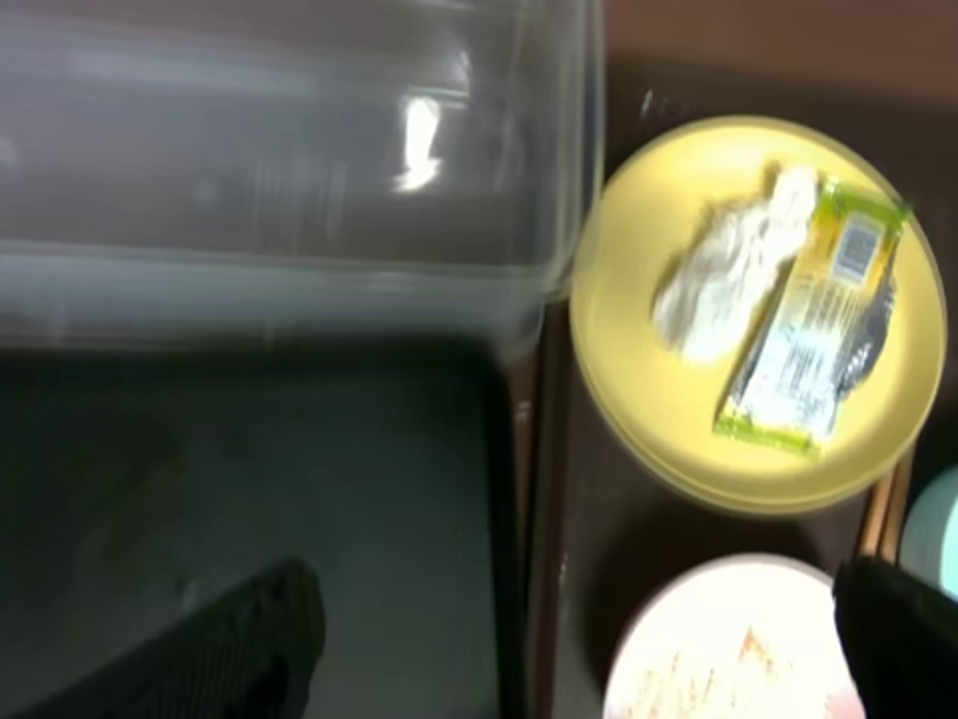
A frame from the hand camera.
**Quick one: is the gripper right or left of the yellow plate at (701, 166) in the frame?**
Left

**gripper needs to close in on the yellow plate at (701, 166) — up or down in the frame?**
Up

